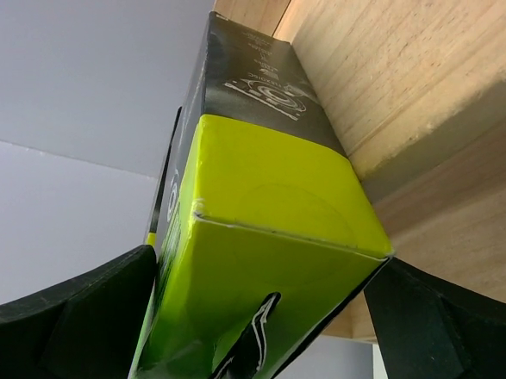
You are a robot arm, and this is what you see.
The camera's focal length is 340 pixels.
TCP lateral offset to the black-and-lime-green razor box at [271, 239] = right by 0.6 centimeters
